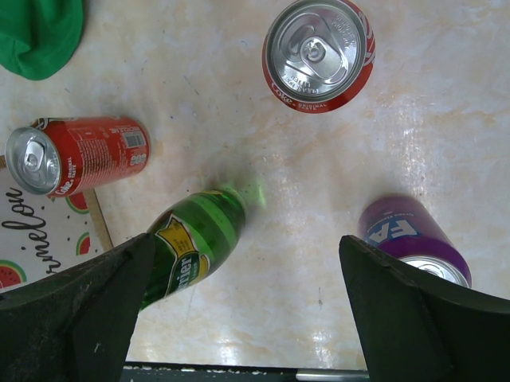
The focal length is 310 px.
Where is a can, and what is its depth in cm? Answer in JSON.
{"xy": [319, 44], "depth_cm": 16.5}
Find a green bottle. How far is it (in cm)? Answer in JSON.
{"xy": [197, 232], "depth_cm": 23.6}
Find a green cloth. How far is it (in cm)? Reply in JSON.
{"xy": [40, 29], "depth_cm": 31.9}
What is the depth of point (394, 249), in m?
0.192
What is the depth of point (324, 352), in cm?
34.5
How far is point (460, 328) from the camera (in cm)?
6.3
